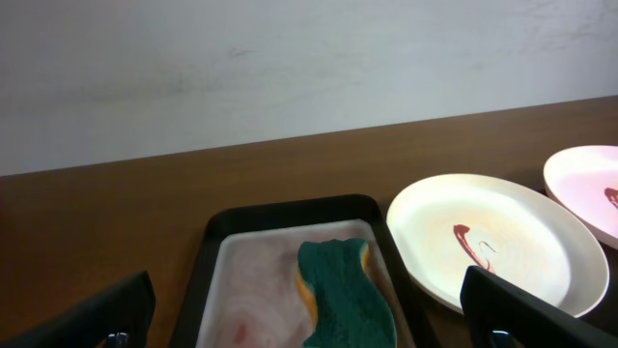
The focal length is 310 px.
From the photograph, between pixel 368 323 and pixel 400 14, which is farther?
pixel 400 14

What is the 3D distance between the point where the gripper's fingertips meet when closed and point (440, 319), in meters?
0.215

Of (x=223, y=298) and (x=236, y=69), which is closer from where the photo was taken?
(x=223, y=298)

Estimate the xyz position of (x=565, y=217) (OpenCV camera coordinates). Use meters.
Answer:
(0.255, 0.043, 0.310)

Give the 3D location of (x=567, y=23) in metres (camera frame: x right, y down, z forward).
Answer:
(0.488, -0.287, 0.589)

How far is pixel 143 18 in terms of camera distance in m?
0.502

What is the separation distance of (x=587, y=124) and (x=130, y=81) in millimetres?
820

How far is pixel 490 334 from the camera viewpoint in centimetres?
8.2

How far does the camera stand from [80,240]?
15.79 inches

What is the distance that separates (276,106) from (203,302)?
403 millimetres

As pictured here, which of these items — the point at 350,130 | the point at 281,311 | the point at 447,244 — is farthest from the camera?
the point at 350,130

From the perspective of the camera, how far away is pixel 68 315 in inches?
2.61

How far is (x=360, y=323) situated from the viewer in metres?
0.231

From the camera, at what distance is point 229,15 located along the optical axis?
51.5cm

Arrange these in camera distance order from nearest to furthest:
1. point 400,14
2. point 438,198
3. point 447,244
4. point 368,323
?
point 368,323, point 447,244, point 438,198, point 400,14

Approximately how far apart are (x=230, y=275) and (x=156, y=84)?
0.404 m

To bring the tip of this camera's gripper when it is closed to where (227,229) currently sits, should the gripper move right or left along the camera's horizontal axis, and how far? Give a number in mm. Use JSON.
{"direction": "left", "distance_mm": 93}

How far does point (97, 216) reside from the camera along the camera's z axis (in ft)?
1.466

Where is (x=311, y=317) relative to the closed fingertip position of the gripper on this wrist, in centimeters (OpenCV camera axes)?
(0.2, 8.5, 16.4)

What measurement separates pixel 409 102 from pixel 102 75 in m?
0.566

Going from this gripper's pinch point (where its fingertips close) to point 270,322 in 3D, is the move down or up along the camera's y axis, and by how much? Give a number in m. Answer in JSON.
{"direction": "down", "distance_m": 0.092}

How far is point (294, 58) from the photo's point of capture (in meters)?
0.561

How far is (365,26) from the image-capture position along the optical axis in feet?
1.800

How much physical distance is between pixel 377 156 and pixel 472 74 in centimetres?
28.2

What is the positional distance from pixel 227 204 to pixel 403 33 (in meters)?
0.428

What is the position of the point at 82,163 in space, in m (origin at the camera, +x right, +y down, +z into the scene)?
(-0.446, -0.021, 0.608)

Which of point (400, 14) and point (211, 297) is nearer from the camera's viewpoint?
point (211, 297)
